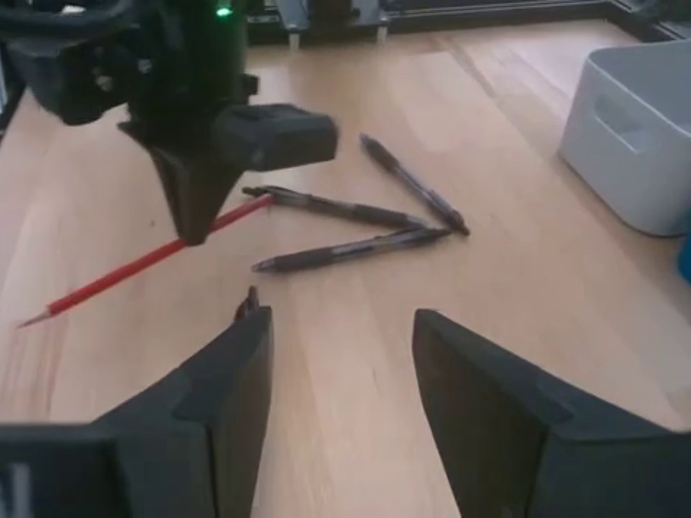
The left/right displacement of the point near <29, 324> relative to the tool tip is 7.2 inches to the left.
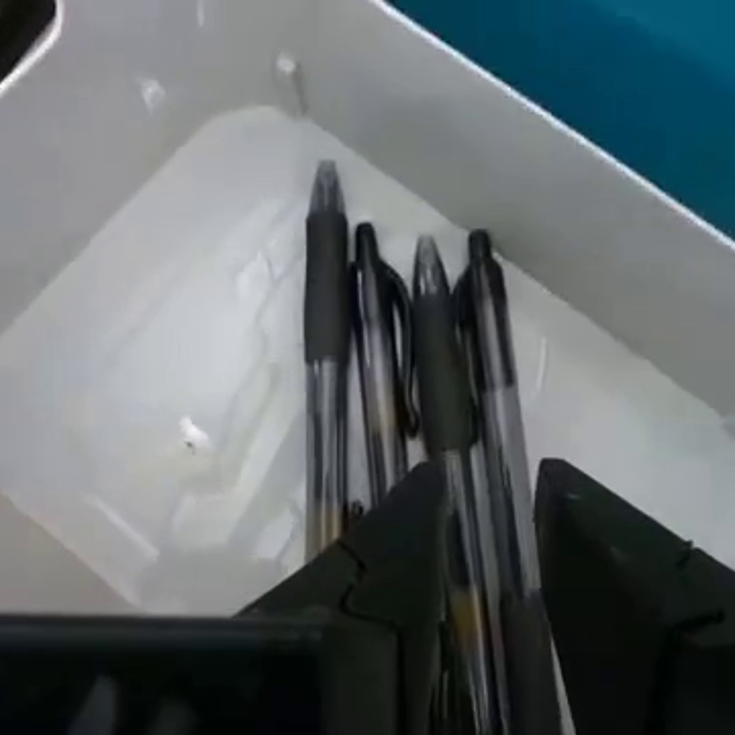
The left/right displacement of the slim black pens near <378, 368> relative to the tool tip is 0.9 inches to the left.
